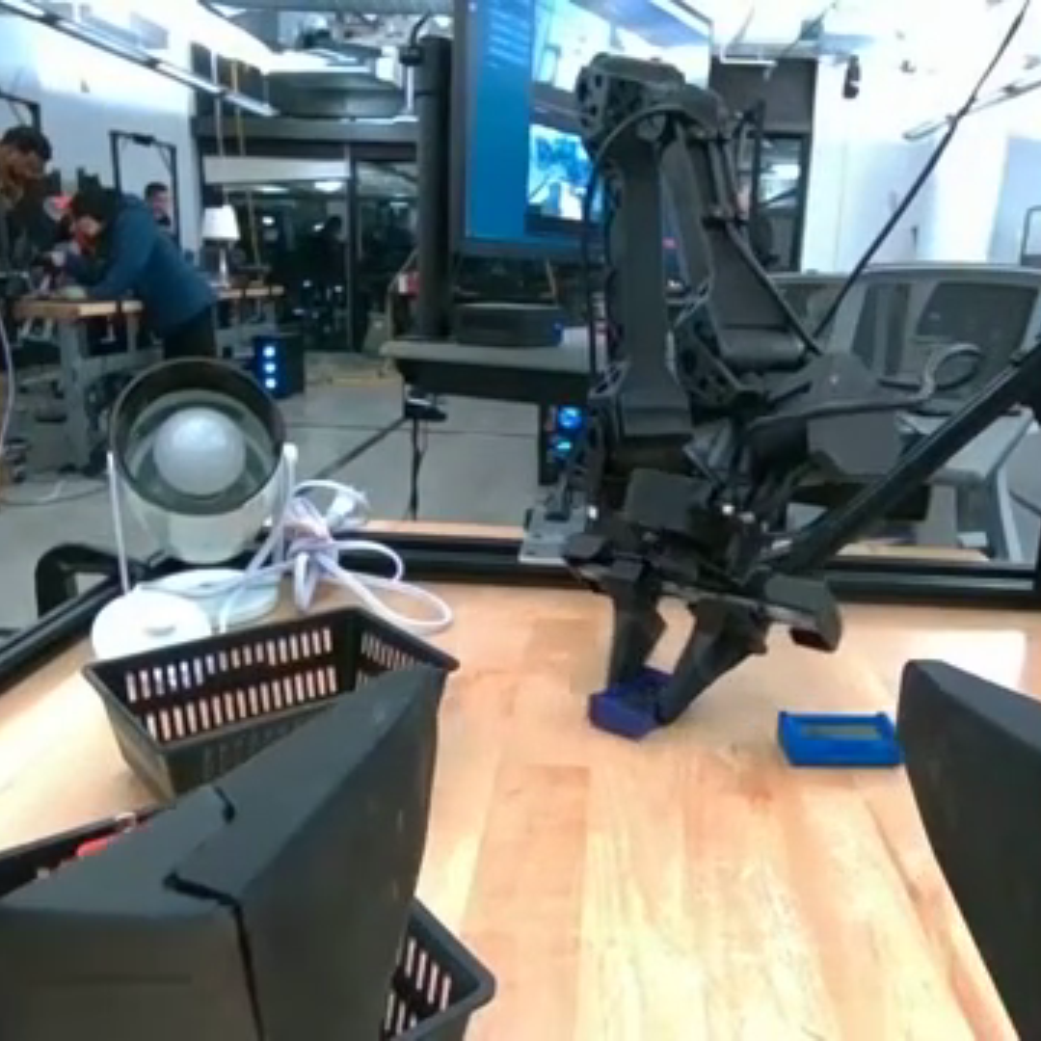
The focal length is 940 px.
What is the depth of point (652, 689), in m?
0.563
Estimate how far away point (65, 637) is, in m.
0.626
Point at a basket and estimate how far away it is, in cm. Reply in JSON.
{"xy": [212, 695], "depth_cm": 51.5}
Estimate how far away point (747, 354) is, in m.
0.581
